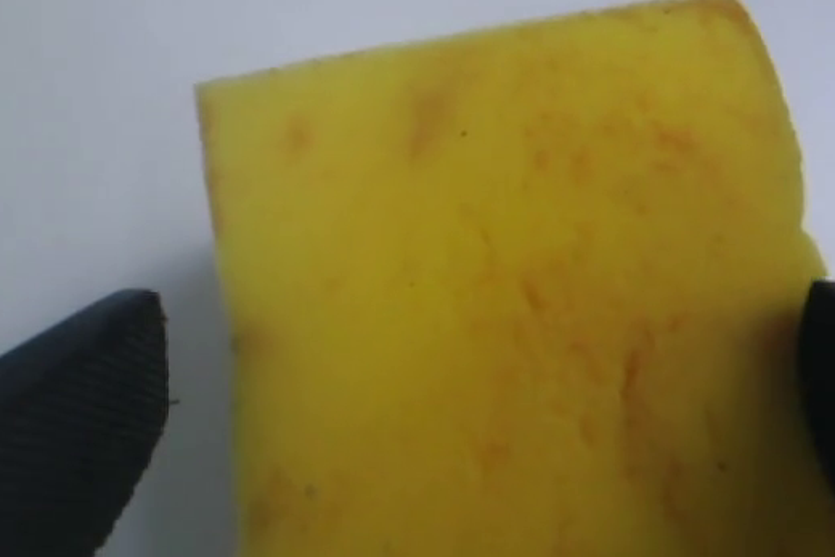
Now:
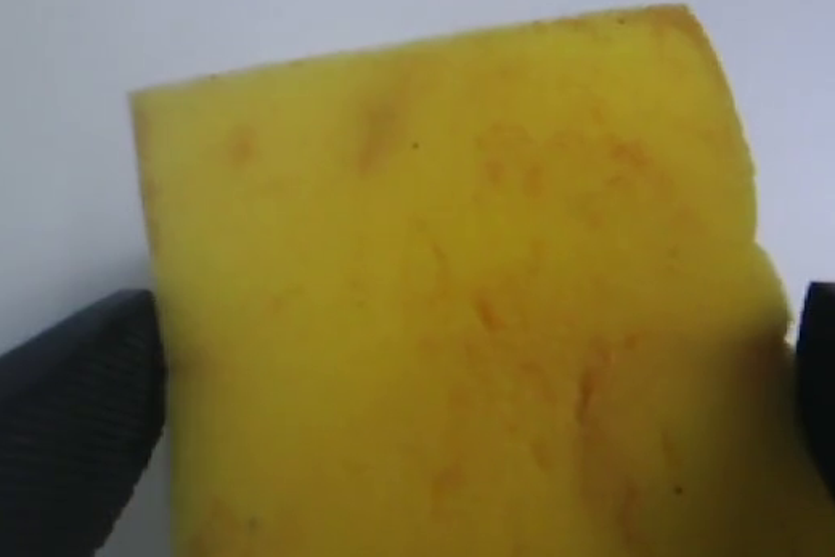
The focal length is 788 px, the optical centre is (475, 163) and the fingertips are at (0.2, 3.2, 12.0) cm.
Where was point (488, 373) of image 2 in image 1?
[534, 353]
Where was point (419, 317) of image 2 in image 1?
[468, 298]
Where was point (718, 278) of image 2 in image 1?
[764, 262]
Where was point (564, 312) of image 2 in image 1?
[609, 295]
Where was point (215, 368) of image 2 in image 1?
[274, 345]
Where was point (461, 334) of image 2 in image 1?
[508, 315]
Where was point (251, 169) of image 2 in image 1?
[307, 157]
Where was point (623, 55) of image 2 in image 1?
[670, 44]
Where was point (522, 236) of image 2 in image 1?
[568, 221]
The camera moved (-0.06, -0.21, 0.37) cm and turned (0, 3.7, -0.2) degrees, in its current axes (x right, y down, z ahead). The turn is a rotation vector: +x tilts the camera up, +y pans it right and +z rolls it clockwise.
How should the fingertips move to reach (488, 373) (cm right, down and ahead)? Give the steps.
Match in image 1: (534, 353)
Lens distortion: small
Without the rotation = (534, 353) rotated by (0, -3.7, 0.2) degrees = (482, 353)
Disparity in y = 353 - 373 = -20 px
Pixels from centre = 353 - 163 = 190 px
Depth = (focal length × move down - pixels from centre × move ahead) / disparity = (788 × (-0.21) - 190 × 0.37) / (-20) = (-165.48 - 70.3) / (-20) = -235.78 / (-20) = 11.8 cm
Right of the camera = (x - centre x) × depth / focal length = (488 - 475) × 11.8 / 788 = 0.2 cm
Down from the camera = (y - centre y) × depth / focal length = (373 - 163) × 11.8 / 788 = 3.1 cm
Offset = (right, down, depth) - fingertips = (0.2, 3.1, 11.8) - (0.2, 3.2, 12.0) = (0.0, -0.1, -0.2) cm
Between the fingers? yes
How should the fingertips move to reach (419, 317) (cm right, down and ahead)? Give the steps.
Match in image 1: (468, 298)
Lens distortion: small
Without the rotation = (468, 298) rotated by (0, -3.7, 0.2) degrees = (417, 298)
Disparity in y = 298 - 317 = -19 px
Pixels from centre = 298 - 163 = 135 px
Depth = (focal length × move down - pixels from centre × move ahead) / disparity = (788 × (-0.21) - 135 × 0.37) / (-19) = (-165.48 - 49.95) / (-19) = -215.43 / (-19) = 11.3 cm
Right of the camera = (x - centre x) × depth / focal length = (419 - 475) × 11.3 / 788 = -0.8 cm
Down from the camera = (y - centre y) × depth / focal length = (317 - 163) × 11.3 / 788 = 2.2 cm
Offset = (right, down, depth) - fingertips = (-0.8, 2.2, 11.3) - (0.2, 3.2, 12.0) = (-1.0, -1.0, -0.7) cm
Between the fingers? maybe
